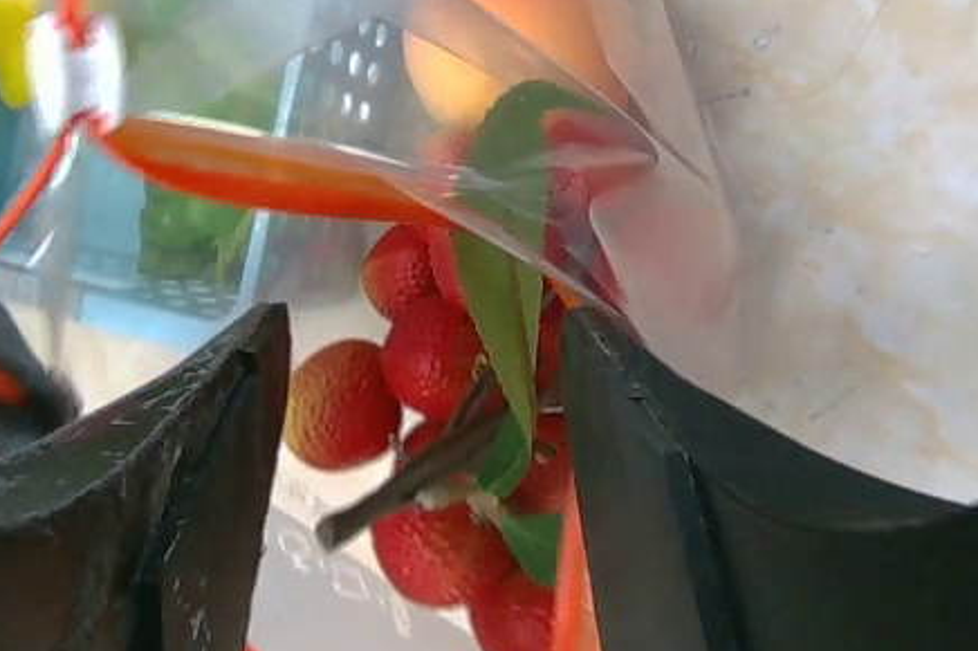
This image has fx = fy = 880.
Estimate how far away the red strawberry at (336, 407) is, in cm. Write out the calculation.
Real size ≈ 3.1 cm
Opposite edges: (318, 353), (356, 463)
Size in the image = sqrt((356 - 318)^2 + (463 - 353)^2) = 116 px
Depth = focal length * real size / size in the image = 880 * 3.1 / 116 = 23.5 cm
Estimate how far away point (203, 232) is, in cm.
33.5
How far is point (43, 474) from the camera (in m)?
0.079
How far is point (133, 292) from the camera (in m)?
0.297
